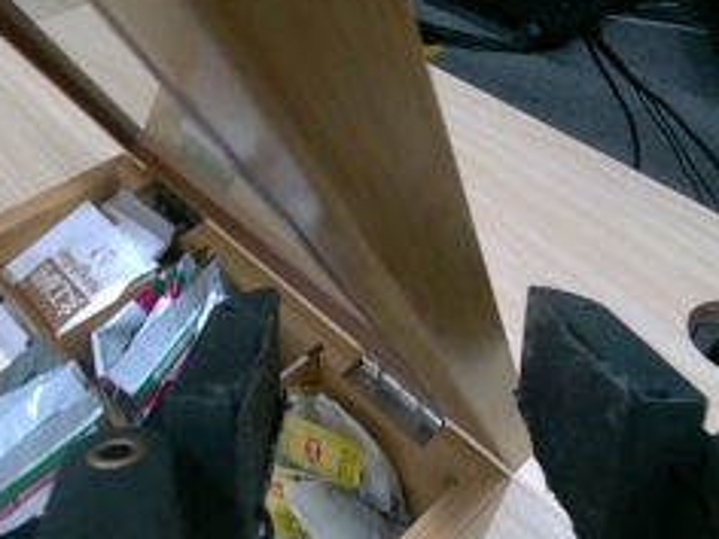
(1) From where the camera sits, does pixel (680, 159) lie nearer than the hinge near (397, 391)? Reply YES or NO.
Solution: NO
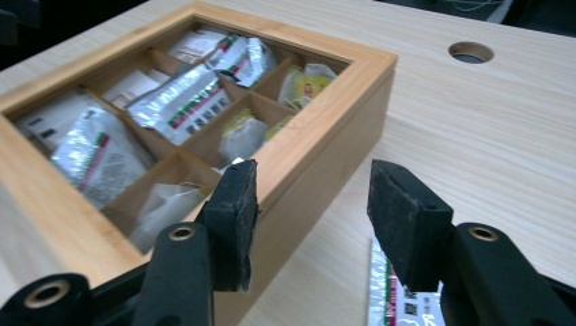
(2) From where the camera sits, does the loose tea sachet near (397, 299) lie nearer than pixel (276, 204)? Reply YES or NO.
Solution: NO
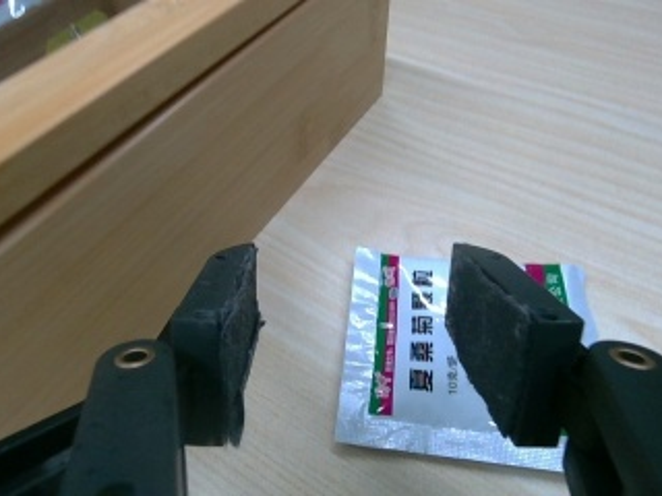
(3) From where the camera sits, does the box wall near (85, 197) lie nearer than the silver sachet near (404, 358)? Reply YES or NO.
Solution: YES
